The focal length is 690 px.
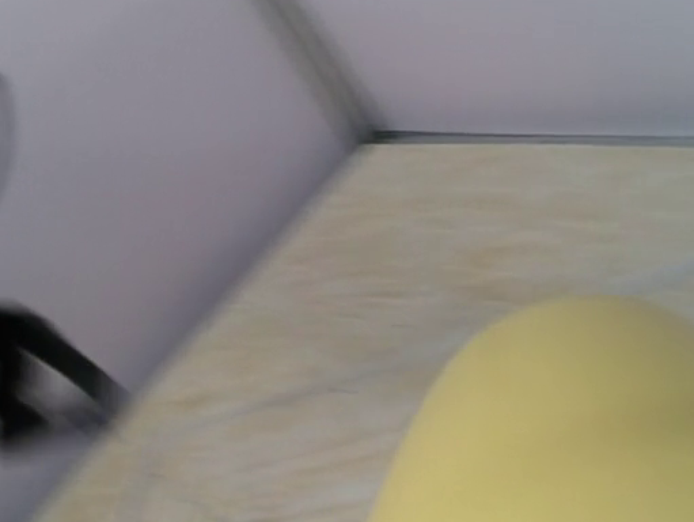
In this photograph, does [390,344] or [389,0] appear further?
[389,0]

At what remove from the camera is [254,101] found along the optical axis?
85.3cm

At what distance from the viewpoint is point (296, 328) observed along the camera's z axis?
0.683 metres

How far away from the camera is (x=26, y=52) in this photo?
0.660 m

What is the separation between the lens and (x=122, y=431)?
0.709 m

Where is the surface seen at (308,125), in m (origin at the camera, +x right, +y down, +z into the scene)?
(-0.050, -0.180, 0.911)

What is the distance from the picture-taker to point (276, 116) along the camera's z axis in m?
0.876

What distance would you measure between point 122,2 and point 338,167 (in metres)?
0.366

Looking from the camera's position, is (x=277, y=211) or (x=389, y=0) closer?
(x=389, y=0)

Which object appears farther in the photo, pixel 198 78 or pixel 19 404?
pixel 198 78

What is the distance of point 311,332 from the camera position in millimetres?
666

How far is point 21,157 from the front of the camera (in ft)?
2.209

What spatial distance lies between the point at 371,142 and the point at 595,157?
0.373 meters

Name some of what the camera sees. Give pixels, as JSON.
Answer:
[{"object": "mug", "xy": [581, 453]}]

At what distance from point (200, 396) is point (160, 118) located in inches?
12.58

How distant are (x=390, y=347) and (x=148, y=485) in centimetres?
26.5

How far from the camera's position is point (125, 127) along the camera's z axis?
2.446 ft

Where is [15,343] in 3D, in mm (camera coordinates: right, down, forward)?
(-142, 35, 278)
